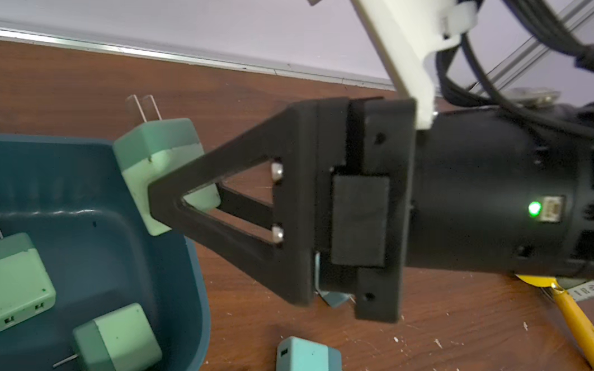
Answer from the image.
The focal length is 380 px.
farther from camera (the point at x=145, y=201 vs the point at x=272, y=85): The point at x=272, y=85.
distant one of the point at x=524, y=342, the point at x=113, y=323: The point at x=524, y=342.
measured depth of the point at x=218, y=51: 48 cm.
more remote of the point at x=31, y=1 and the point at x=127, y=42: The point at x=127, y=42.
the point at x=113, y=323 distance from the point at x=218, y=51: 36 cm.
